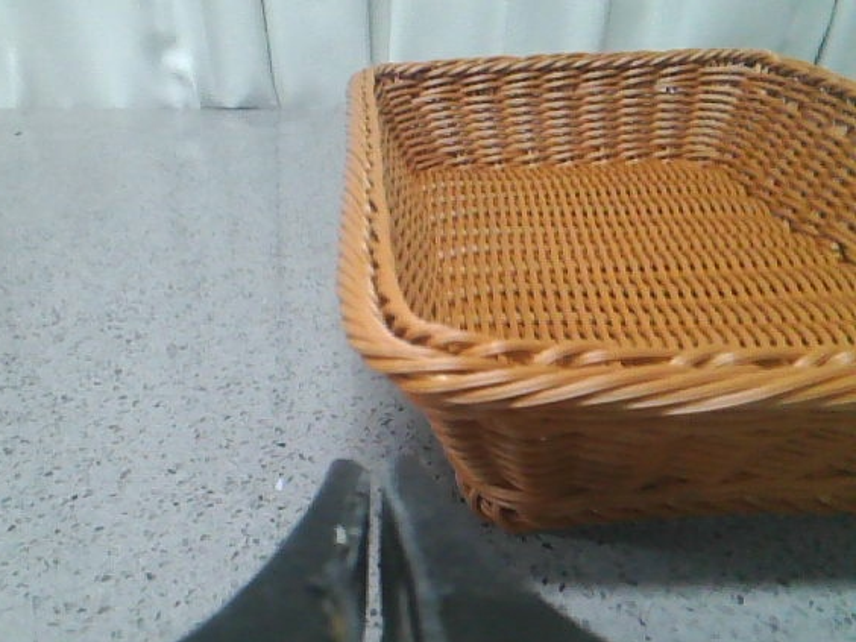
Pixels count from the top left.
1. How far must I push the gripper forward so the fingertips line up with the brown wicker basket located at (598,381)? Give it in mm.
Something like 35 millimetres.
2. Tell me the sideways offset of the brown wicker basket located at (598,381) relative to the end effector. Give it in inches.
Estimate: 2 inches right.
